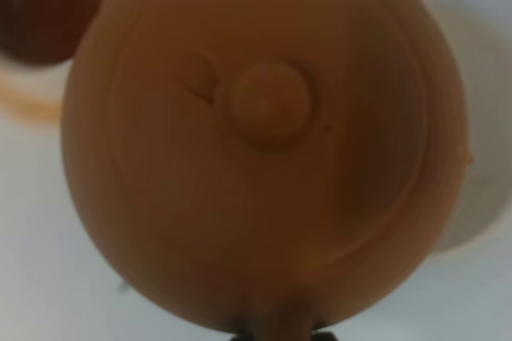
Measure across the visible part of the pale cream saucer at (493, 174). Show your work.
Real size ≈ 9.6 cm
Edge pixels: (480, 23), (483, 232)
Apparent size = √((483 - 480)² + (232 - 23)²) = 209 px
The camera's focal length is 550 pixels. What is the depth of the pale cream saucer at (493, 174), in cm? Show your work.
Distance from the camera = focal length · real size / apparent size = 550 · 9.6 / 209 = 25.3 cm
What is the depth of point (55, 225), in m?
0.241
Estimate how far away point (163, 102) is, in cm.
15.4
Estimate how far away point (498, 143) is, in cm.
25.7
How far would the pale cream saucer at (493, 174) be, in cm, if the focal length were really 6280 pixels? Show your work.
Distance from the camera = focal length · real size / apparent size = 6280 · 9.6 / 209 = 288.5 cm
